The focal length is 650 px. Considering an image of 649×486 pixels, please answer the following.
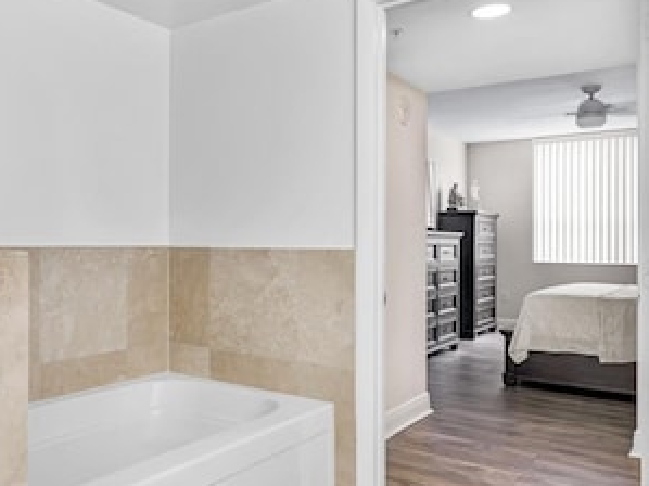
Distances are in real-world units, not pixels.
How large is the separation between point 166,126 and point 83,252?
805 millimetres

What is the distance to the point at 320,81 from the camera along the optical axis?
2722 millimetres

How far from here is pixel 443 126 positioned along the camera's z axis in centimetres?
739

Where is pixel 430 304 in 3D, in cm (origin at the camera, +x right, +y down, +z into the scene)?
(95, 58, 649)

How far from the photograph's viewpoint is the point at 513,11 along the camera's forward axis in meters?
3.28

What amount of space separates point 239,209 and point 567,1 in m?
1.74

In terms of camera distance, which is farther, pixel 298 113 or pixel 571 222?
pixel 571 222

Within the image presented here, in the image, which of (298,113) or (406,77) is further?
(406,77)

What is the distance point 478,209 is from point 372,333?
20.1 feet

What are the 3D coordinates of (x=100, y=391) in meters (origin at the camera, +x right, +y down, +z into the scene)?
(-0.96, 0.64, 2.69)

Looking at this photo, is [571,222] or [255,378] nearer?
[255,378]

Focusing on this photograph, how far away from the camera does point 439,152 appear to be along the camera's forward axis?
813 cm

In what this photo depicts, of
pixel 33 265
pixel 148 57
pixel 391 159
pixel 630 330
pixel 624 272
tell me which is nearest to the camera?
pixel 33 265

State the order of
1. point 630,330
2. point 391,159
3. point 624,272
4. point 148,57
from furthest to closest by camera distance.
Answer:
point 624,272 > point 630,330 > point 391,159 > point 148,57

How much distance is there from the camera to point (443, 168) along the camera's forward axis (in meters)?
8.20

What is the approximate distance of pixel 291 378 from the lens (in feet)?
9.13

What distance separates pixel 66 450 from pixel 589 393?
4015mm

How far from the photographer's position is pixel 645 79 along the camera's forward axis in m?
2.33

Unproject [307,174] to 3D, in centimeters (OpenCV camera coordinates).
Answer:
(-9, -29, 275)

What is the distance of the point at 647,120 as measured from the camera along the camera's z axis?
7.47ft

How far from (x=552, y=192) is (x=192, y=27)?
6.09 meters

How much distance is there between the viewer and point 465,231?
24.7 ft

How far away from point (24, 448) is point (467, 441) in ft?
10.1
